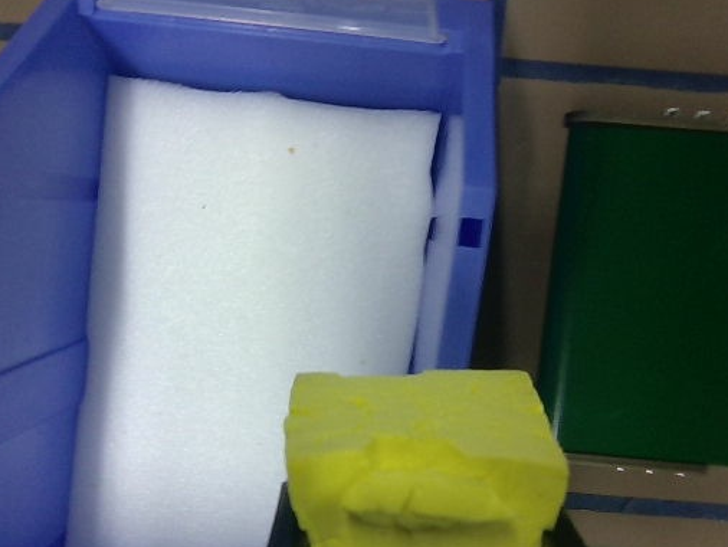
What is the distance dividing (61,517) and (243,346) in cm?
13.3

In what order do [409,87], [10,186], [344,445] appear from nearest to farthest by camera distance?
[344,445] < [10,186] < [409,87]

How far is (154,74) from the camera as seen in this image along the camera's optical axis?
1.121 feet

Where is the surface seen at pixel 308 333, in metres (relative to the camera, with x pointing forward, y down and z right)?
(0.352, 0.032, -0.029)

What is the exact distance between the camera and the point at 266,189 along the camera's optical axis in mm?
346

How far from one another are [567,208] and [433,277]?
0.233 feet

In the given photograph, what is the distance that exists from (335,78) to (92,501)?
0.259 m

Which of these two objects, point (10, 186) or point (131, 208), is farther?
point (131, 208)

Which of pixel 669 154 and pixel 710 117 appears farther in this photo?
pixel 710 117

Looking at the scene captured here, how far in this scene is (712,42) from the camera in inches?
13.63

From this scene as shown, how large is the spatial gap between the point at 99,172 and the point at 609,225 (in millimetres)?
255

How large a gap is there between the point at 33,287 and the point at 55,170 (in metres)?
0.055

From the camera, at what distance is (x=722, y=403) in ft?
1.005

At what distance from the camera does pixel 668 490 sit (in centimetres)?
37.8

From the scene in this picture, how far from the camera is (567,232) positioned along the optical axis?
0.310 meters

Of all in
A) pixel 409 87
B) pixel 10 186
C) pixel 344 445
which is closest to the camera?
pixel 344 445

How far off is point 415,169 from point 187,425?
0.182 m

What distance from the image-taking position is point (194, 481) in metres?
0.359

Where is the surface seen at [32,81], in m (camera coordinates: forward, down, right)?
(0.281, -0.081, -0.140)

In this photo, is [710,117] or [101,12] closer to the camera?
[101,12]

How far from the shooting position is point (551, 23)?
1.145 ft

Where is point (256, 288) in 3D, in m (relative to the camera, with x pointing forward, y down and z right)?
(0.351, 0.008, -0.057)

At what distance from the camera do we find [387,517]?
0.125 m
